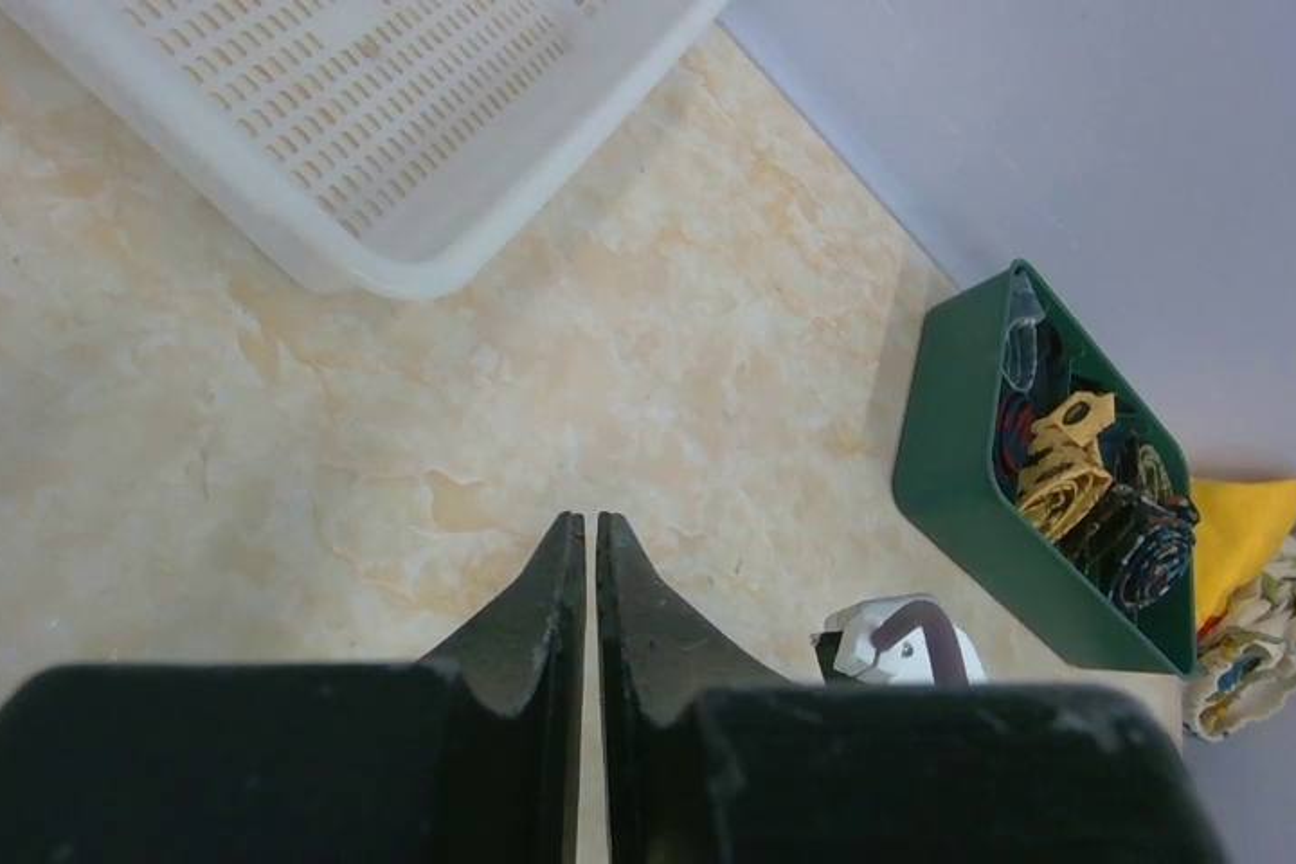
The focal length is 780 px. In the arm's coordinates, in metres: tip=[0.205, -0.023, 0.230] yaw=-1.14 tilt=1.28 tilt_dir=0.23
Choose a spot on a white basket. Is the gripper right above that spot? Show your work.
White basket: pixel (378, 125)
Spot straight below the gripper: (289, 626)
Error right in the picture ≈ 0.008 m
Error up in the picture ≈ 0.252 m
Picture right, in the arm's axes = (cos(yaw), sin(yaw)) = (cos(-1.14), sin(-1.14)) = (0.418, -0.909)
Picture up, in the arm's axes = (-sin(yaw), cos(yaw)) = (0.909, 0.418)
Move = error right · picture right + error up · picture up = 0.008 · (0.418, -0.909) + 0.252 · (0.909, 0.418) = (0.232, 0.098) m
New position = tip + move = (0.205, -0.023) + (0.232, 0.098) = (0.437, 0.075) m
Length of the move = √(0.232² + 0.098²) = 0.252 m
Lined up (within 0.02 m)? 0.252 ≥ 0.02, so no
